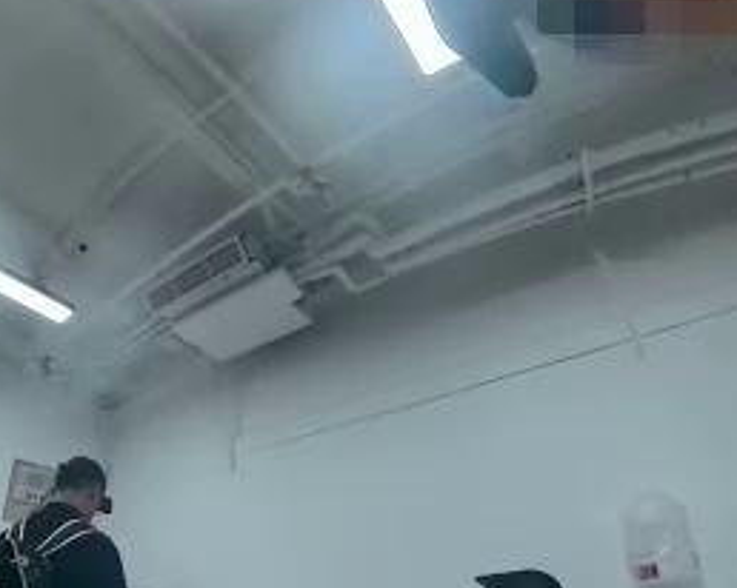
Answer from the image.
The z-distance from the camera to the point at column 58, row 432 is 3.5 m.
Of the point at column 304, row 346 and the point at column 521, row 480, the one with the larger depth is the point at column 304, row 346.
From where the picture was taken, the point at column 121, row 161 is about 2.5 m away.
By my estimate, the point at column 312, row 52 is 2.3 m from the camera.
